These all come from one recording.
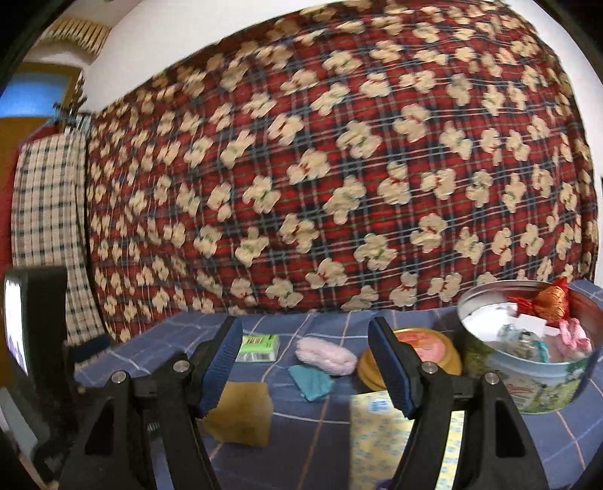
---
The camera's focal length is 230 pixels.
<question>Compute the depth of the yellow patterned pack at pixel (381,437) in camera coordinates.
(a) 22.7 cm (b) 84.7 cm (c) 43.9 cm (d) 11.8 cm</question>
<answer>d</answer>
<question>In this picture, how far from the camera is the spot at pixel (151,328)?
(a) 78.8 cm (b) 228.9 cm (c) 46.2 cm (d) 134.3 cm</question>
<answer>c</answer>
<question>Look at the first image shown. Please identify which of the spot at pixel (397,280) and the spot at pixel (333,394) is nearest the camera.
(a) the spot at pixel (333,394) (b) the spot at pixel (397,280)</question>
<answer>a</answer>
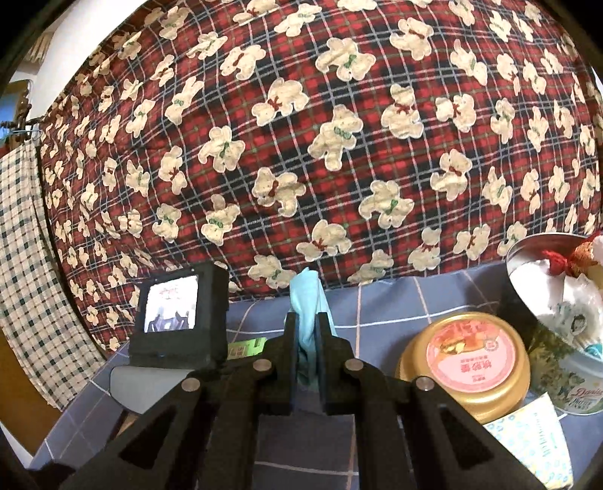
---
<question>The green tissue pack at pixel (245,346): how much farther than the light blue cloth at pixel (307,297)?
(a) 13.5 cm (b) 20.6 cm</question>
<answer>a</answer>
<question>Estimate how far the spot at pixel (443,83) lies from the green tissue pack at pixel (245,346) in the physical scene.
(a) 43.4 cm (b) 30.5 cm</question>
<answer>a</answer>
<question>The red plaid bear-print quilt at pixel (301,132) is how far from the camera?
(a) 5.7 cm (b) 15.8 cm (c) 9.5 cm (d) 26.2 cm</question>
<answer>d</answer>
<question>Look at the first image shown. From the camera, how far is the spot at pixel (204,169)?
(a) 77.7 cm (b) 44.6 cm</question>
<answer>b</answer>
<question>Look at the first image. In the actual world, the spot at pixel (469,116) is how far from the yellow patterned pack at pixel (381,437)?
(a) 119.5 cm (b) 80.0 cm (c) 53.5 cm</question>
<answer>c</answer>
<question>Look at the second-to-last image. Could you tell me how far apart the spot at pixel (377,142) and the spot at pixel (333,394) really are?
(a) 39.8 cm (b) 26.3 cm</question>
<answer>a</answer>
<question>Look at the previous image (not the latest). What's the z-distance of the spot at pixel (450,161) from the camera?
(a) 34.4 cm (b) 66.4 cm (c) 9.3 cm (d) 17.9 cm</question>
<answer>a</answer>
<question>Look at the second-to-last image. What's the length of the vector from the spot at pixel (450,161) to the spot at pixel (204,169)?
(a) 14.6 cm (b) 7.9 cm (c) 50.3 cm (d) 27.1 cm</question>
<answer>c</answer>
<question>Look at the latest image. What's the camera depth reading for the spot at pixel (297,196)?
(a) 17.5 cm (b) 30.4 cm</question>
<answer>b</answer>
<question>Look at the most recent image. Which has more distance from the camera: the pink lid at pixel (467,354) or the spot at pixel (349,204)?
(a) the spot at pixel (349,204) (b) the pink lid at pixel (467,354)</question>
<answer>a</answer>
